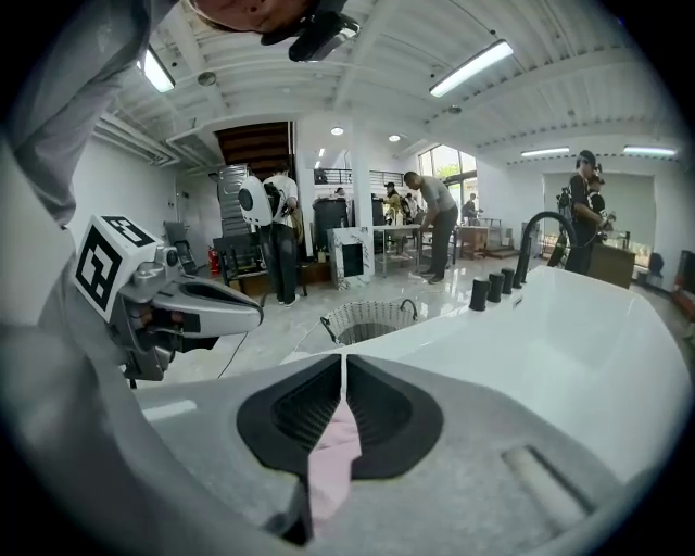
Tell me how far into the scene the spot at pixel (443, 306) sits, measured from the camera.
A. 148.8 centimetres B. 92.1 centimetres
A. 148.8 centimetres
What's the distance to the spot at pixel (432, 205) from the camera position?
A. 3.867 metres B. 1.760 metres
B. 1.760 metres
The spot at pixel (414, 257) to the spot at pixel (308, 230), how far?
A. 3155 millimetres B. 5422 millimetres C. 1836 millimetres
C. 1836 millimetres
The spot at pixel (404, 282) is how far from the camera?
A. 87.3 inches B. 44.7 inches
A. 87.3 inches
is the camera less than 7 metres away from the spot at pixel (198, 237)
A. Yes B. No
A. Yes
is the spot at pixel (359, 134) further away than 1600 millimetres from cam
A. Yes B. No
A. Yes
